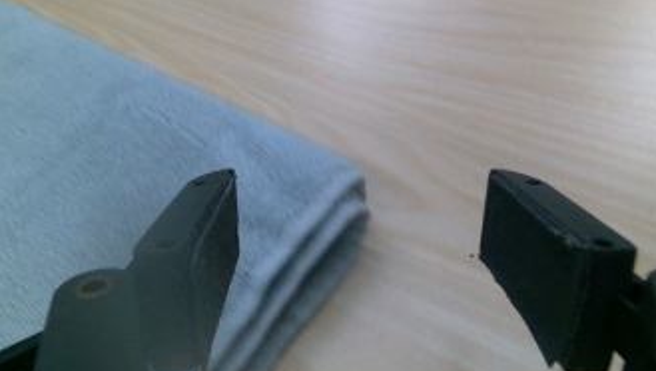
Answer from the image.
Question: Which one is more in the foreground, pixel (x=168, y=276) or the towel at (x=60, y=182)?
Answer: Looks like pixel (x=168, y=276).

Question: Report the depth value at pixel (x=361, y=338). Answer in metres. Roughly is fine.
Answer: It's roughly 0.15 metres from the lens.

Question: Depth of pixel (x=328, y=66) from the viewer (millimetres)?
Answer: Approximately 237 millimetres.

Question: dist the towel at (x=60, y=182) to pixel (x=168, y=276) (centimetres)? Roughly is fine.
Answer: approx 18 centimetres

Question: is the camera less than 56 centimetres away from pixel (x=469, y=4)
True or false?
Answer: true

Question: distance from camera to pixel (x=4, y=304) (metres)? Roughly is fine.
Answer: Maybe 0.18 metres.

